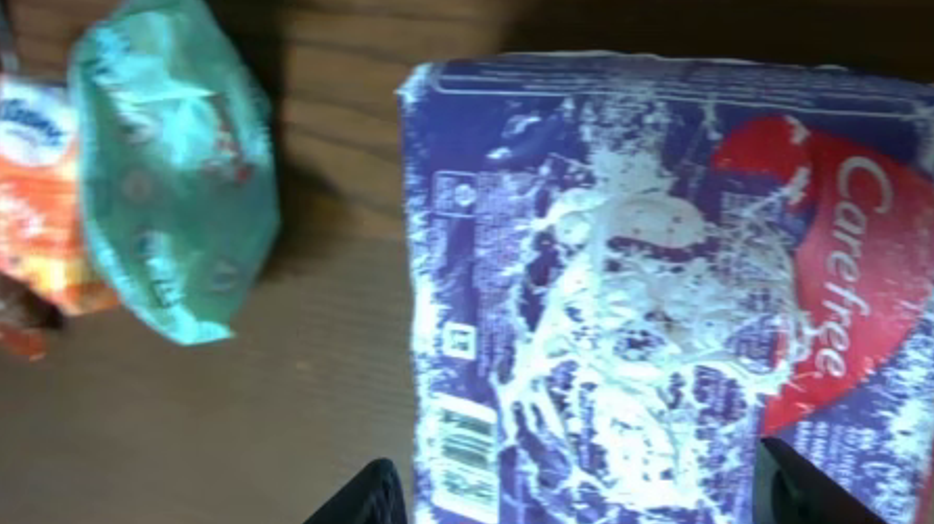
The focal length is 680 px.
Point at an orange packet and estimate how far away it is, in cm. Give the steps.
Location: (32, 241)
Endpoints: (5, 76), (55, 303)
Apparent size = sqrt((55 - 5)^2 + (303 - 76)^2) = 232 px
Physical size: about 7.9 cm
Distance = focal length * physical size / apparent size = 680 * 7.9 / 232 = 23.2 cm
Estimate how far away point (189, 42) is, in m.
0.191
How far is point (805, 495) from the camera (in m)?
0.075
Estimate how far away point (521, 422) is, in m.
0.148
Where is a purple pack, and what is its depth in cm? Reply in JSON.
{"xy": [692, 220], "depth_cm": 12.7}
